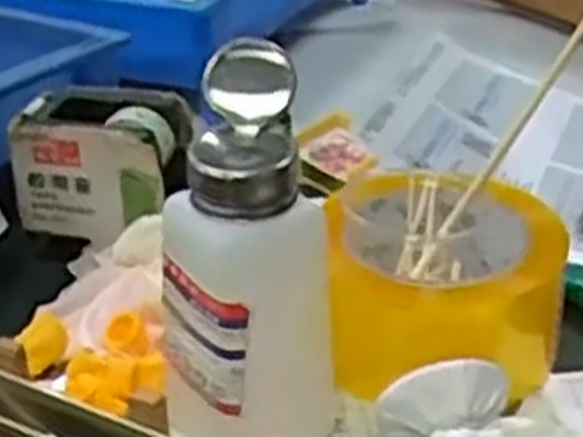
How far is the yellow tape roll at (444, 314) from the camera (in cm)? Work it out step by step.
Opposite edges: (329, 287), (563, 287)
Real span ≈ 10.1 cm
Span in pixels = 563 − 329 = 234 px
Focal length ≈ 1140 px
Depth = focal length × real span ÷ span in pixels = 1140 × 10.1 ÷ 234 = 49.2 cm
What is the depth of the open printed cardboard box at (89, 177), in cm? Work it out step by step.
Opposite edges: (7, 134), (194, 134)
Real span ≈ 9.2 cm
Span in pixels = 194 − 7 = 187 px
Depth = focal length × real span ÷ span in pixels = 1140 × 9.2 ÷ 187 = 56.1 cm
